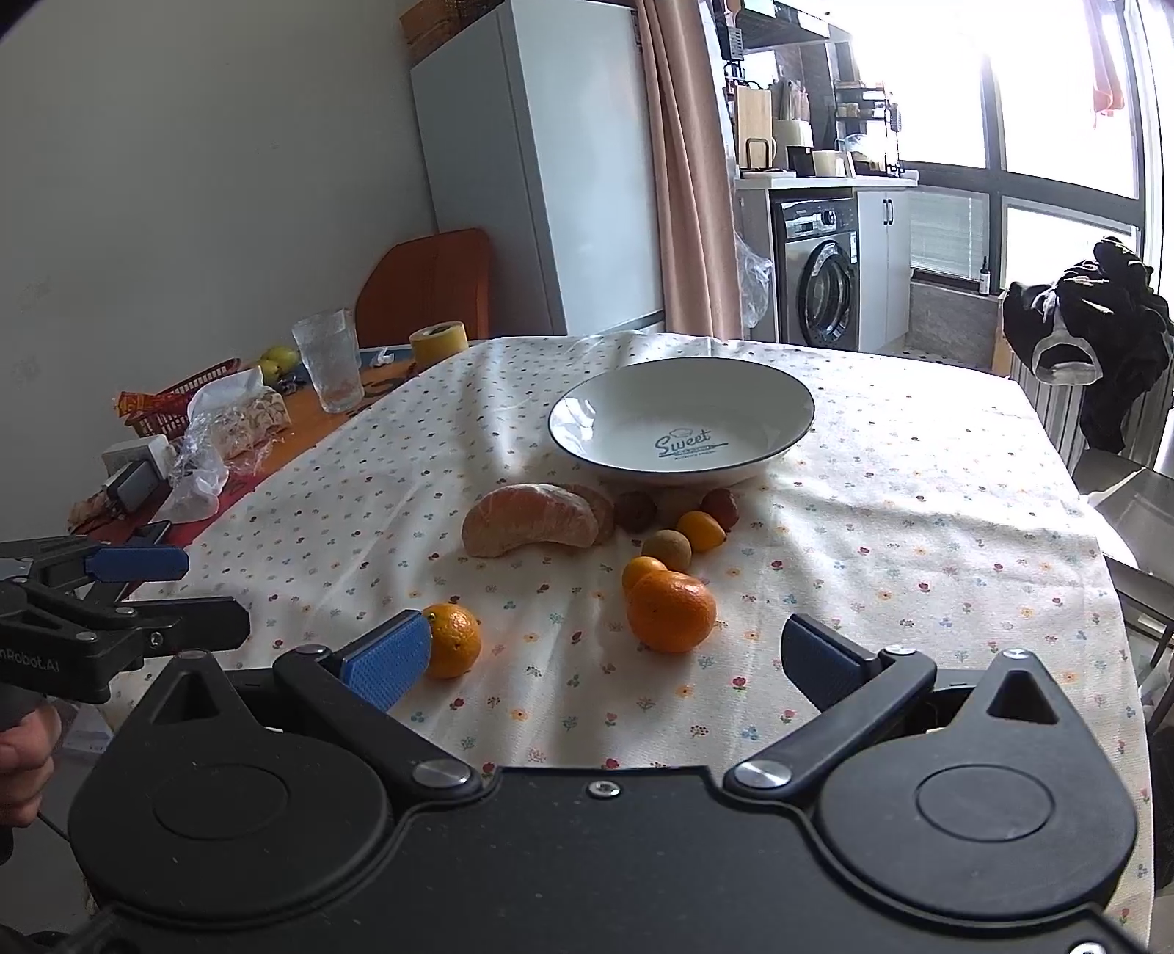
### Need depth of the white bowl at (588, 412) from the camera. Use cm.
46.0 centimeters.

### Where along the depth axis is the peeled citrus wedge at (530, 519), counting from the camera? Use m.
0.341 meters.

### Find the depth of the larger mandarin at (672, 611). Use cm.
24.9 centimeters.

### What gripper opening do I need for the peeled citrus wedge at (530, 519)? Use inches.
1.5 inches.

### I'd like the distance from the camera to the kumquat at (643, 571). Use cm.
28.5 centimeters.

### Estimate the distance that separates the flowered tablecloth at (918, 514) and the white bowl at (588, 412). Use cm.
27.5 centimeters.

